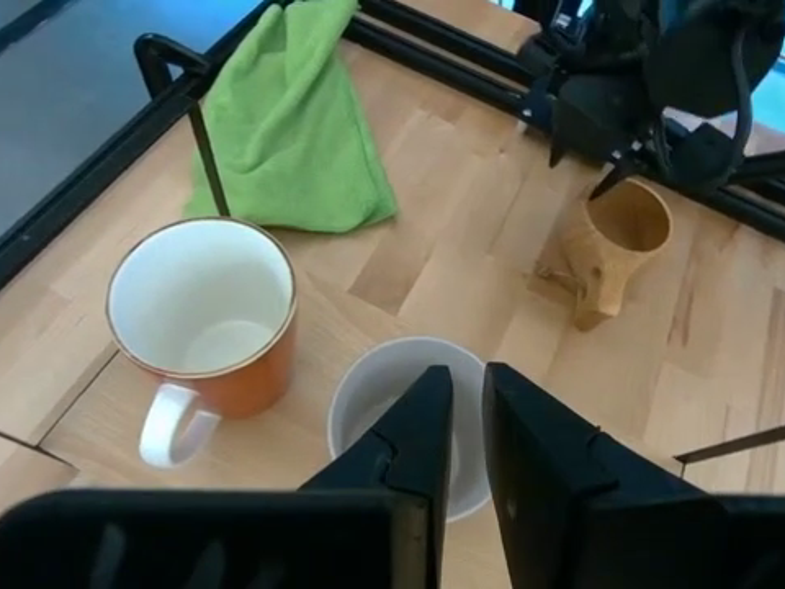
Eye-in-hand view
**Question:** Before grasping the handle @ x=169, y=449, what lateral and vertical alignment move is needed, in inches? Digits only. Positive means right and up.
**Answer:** [-5.2, -4.0]

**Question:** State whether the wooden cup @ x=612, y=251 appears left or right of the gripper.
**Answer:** right

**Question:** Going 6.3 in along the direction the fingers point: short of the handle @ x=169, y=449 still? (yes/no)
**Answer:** no

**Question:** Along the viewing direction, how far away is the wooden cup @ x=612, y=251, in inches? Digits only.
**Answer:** 17.0

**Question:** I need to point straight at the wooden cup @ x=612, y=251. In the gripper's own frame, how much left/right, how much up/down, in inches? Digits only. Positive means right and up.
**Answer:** [5.8, -2.2]

